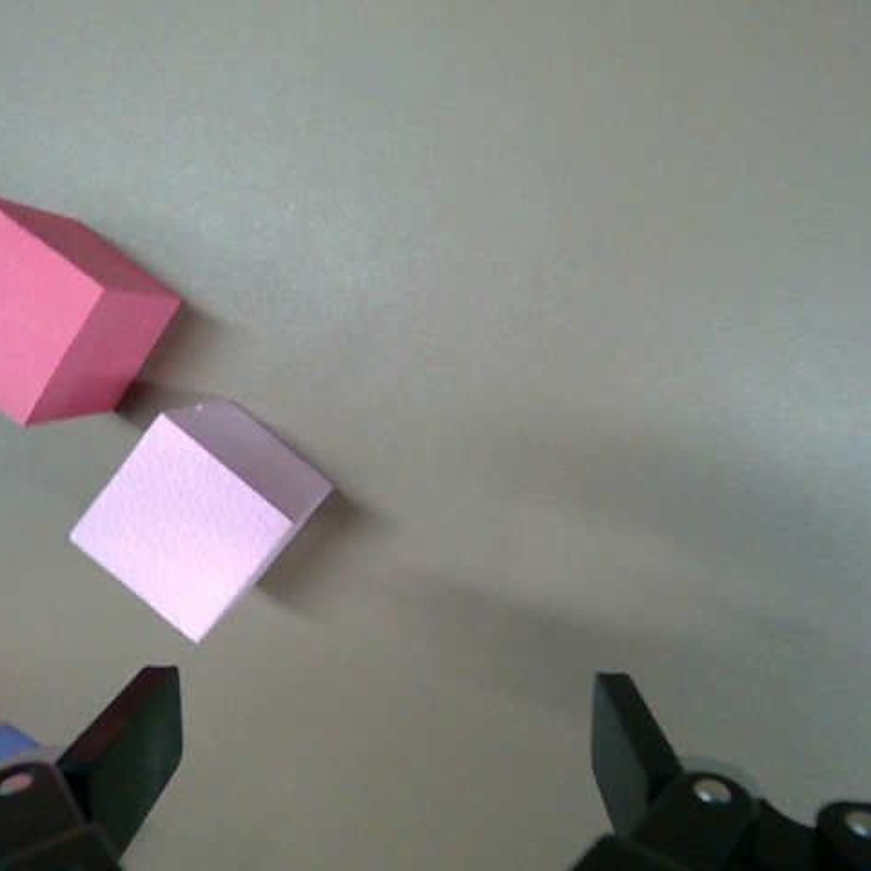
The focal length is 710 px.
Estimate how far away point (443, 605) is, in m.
0.31
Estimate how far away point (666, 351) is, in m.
0.28
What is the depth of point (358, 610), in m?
0.31
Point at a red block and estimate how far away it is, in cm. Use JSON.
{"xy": [29, 305], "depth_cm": 24.4}
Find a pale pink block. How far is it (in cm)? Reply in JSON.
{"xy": [200, 519], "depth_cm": 24.8}
